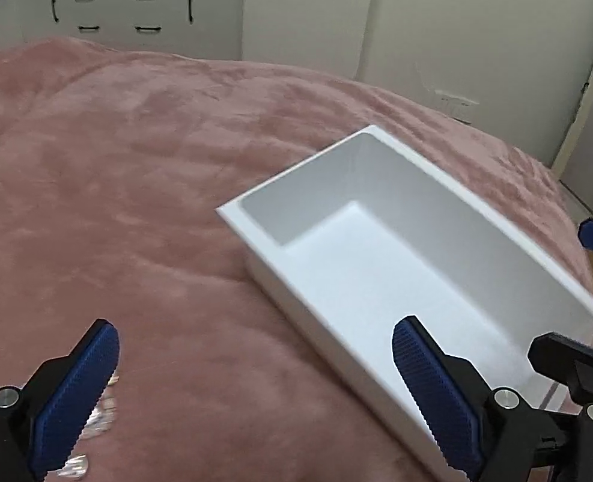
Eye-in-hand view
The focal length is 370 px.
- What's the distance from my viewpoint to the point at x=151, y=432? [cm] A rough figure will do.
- 25 centimeters
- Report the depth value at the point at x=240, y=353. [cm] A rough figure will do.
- 30 centimeters
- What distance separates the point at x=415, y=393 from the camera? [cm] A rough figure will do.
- 10 centimeters
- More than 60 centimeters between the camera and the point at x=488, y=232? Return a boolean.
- false
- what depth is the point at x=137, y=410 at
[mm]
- 255 millimeters
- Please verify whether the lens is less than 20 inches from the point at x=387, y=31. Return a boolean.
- false
